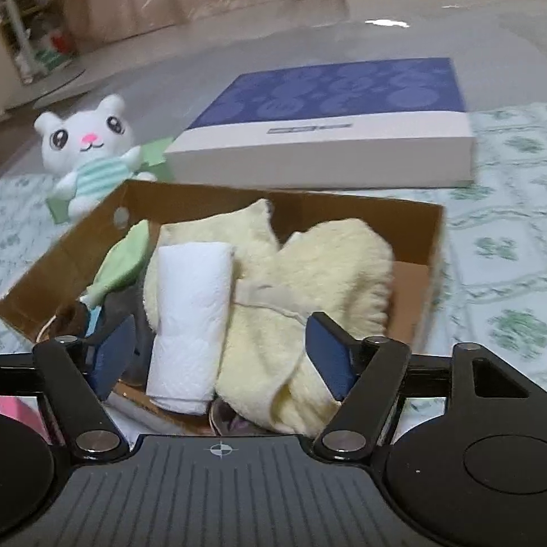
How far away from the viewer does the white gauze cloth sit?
About 11.4 inches from the camera.
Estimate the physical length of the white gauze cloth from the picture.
About 4.6 inches, I think.
